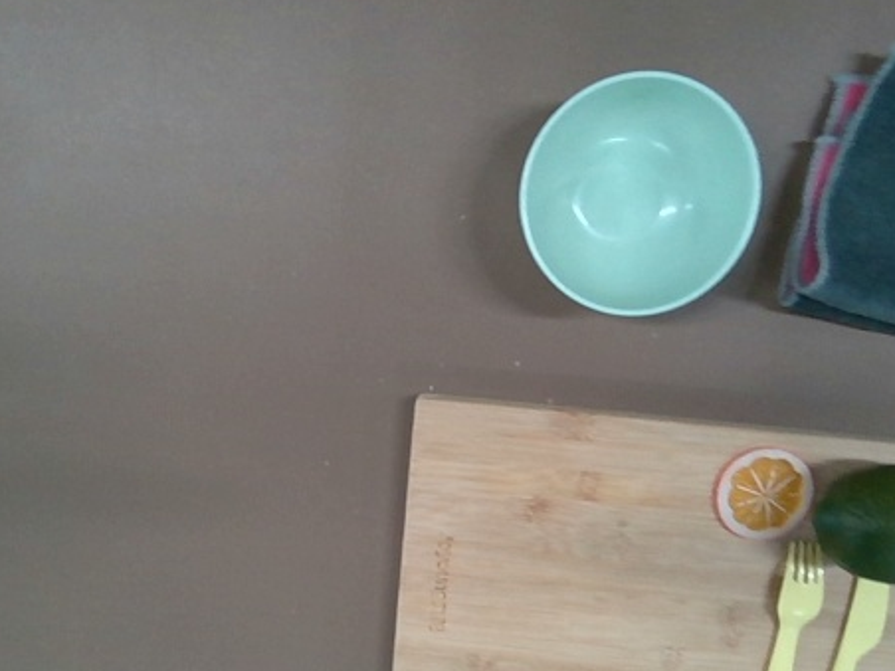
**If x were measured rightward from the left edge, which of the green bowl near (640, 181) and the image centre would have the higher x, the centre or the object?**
The object.

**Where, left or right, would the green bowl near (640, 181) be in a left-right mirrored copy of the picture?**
Left.

